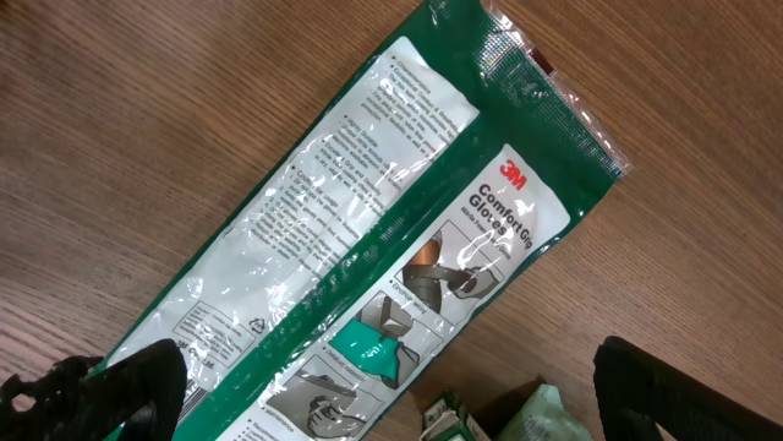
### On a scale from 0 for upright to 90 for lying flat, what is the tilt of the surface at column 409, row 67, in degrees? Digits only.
74

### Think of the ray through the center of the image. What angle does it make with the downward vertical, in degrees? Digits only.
15

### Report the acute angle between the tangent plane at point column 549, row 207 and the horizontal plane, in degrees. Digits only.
12

